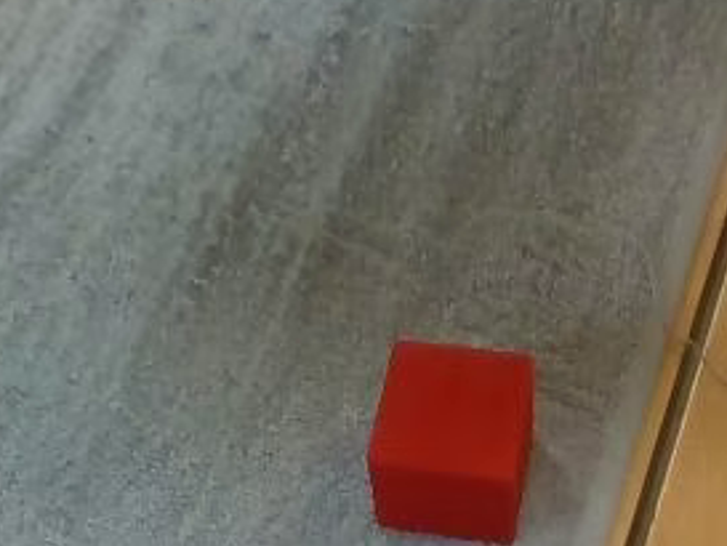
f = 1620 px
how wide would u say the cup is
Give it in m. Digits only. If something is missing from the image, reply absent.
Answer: absent
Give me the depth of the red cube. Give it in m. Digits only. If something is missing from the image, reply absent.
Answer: 0.430
